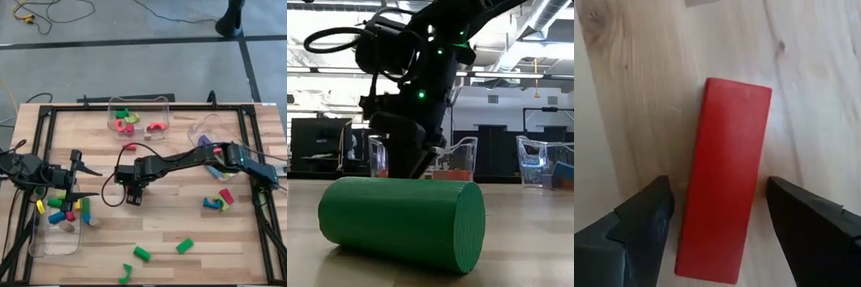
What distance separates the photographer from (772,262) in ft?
0.367

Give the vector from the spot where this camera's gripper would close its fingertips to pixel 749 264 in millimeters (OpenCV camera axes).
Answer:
(12, 32, 2)

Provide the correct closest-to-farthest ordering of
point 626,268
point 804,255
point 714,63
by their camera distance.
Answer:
1. point 626,268
2. point 804,255
3. point 714,63

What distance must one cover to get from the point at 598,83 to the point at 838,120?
0.323ft

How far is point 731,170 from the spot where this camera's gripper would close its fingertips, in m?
0.017

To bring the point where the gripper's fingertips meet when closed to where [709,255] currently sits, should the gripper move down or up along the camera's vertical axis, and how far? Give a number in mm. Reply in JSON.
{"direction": "down", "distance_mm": 23}

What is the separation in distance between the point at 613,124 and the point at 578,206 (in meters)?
0.037

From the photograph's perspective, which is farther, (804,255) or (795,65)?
(795,65)

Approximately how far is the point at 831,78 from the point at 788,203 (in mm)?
54

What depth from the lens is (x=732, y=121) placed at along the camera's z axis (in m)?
0.095

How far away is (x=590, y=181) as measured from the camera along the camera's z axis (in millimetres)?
103

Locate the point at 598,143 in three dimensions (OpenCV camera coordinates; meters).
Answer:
(-0.048, 0.000, 0.102)

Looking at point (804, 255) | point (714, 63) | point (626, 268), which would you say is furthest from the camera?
point (714, 63)

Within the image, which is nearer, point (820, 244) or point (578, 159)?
point (820, 244)

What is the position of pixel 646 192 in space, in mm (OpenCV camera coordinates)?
(-25, 17, 89)

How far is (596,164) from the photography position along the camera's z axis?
102mm

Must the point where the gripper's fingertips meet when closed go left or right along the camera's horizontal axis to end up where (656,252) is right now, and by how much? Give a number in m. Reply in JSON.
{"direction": "left", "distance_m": 0.023}

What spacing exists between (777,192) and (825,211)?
2.7cm

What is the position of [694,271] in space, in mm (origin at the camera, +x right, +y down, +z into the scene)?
(-9, 49, 97)

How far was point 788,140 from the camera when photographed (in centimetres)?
10.9

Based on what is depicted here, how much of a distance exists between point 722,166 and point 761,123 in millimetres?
21

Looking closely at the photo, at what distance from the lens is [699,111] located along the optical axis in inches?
4.12

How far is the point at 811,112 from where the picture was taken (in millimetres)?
109

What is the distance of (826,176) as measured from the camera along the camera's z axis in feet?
0.365

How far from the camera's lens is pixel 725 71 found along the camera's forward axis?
10.4cm

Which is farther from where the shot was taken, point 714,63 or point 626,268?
point 714,63
